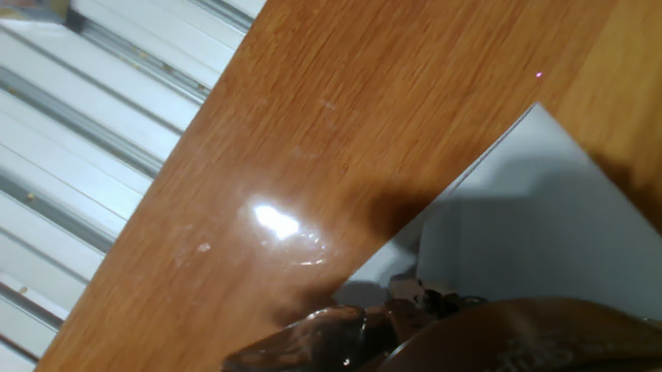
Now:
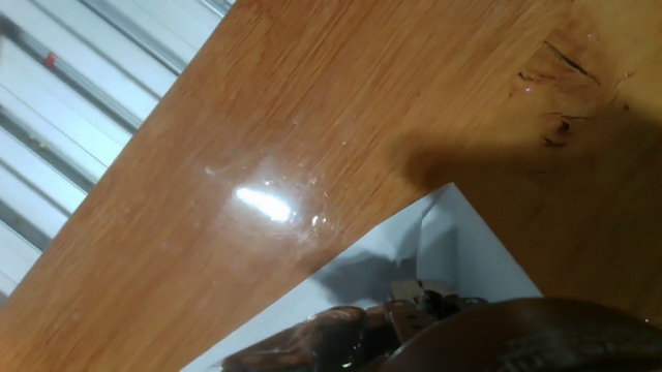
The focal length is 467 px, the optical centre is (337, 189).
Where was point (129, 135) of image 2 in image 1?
[240, 36]
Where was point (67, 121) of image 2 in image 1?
[168, 28]
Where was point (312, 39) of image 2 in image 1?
out of view
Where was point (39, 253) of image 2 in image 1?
[151, 180]
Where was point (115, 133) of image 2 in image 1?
[224, 35]
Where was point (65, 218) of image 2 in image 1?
[177, 137]
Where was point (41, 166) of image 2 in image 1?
[143, 82]
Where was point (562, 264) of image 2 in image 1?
out of view
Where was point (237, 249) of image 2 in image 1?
[379, 148]
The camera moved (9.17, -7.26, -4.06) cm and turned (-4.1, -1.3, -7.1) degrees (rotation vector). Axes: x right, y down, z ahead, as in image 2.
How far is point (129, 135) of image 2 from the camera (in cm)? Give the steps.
Match in image 1: (240, 36)
Lens distortion: small
With the camera's turn undone = (240, 36) rotated by (4.1, 1.3, 7.1) degrees = (271, -12)
Parallax in y = -12 - 135 = -147 px
Pixels from centre = -12 - 189 = -201 px
Depth = (focal length × move down - pixels from centre × move ahead) / parallax = (467 × (-7.26) - (-201) × (-4.06)) / (-147) = (-3390.42 - 816.06) / (-147) = -4206.48 / (-147) = 28.6 cm
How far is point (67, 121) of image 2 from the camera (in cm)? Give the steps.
Match in image 1: (168, 28)
Lens distortion: small
With the camera's turn undone = (168, 28) rotated by (4.1, 1.3, 7.1) degrees = (199, -29)
Parallax in y = -29 - 121 = -150 px
Pixels from centre = -29 - 189 = -218 px
Depth = (focal length × move down - pixels from centre × move ahead) / parallax = (467 × (-7.26) - (-218) × (-4.06)) / (-150) = (-3390.42 - 885.08) / (-150) = -4275.5 / (-150) = 28.5 cm
